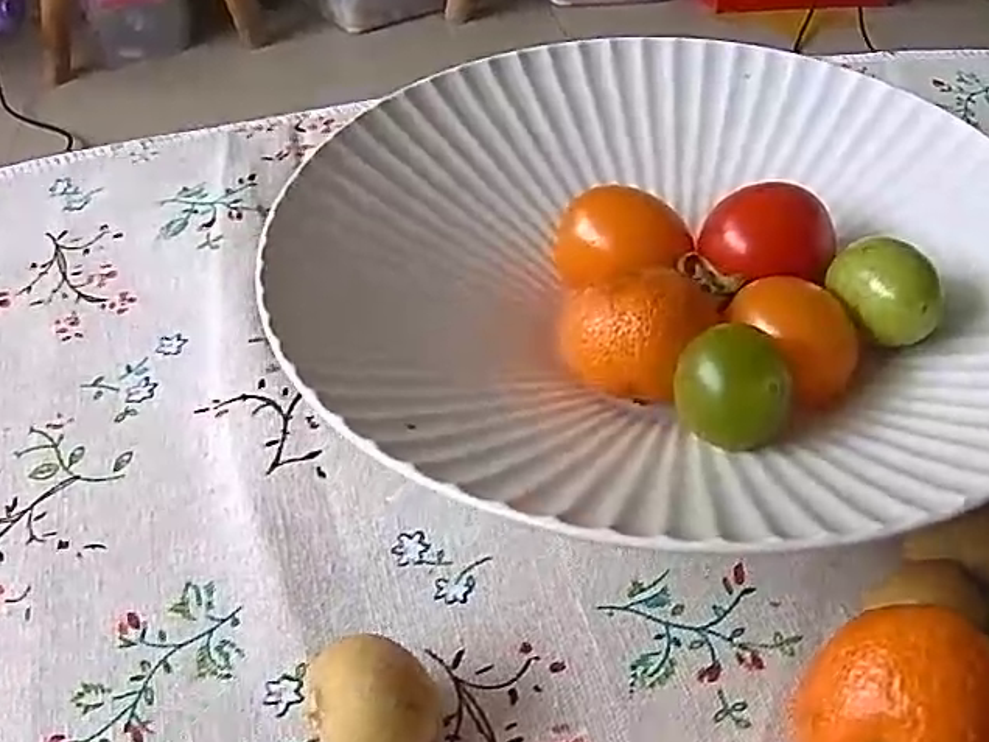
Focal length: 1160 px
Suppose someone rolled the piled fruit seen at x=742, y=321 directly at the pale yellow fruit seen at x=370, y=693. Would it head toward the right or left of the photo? left
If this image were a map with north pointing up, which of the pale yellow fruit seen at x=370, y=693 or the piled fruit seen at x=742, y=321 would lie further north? the piled fruit
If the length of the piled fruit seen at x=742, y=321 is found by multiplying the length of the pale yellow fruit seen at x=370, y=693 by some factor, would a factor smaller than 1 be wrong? yes
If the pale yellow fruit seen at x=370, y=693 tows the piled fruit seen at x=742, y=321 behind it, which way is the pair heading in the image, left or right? left
